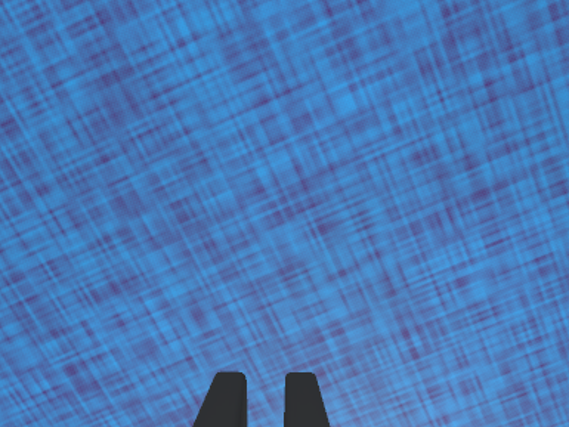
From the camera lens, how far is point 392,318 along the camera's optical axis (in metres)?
0.20

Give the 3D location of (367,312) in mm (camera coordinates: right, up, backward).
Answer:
(26, -31, -201)

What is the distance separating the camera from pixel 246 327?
203 millimetres

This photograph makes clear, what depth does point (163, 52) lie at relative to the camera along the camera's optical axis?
0.577 ft

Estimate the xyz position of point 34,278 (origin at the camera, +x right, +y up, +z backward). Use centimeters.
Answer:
(-7.6, -2.0, -19.7)

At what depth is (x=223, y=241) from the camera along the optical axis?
193mm

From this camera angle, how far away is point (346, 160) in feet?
0.61

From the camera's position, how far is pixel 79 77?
0.584 feet

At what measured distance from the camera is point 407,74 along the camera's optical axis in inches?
6.99

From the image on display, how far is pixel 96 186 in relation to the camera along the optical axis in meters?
0.19

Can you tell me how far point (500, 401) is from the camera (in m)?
0.21

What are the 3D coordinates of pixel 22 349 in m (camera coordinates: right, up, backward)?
(-0.083, -0.043, -0.205)
